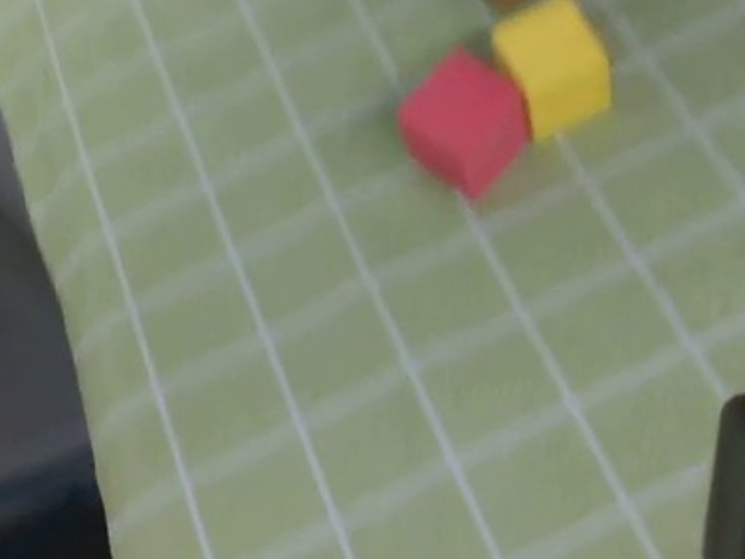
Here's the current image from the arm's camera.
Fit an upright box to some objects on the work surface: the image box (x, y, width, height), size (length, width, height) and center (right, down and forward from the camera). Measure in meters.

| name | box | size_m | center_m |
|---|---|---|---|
| red cube | [398, 50, 133, 148] | [0.044, 0.039, 0.037] | [0.038, -0.059, 0.485] |

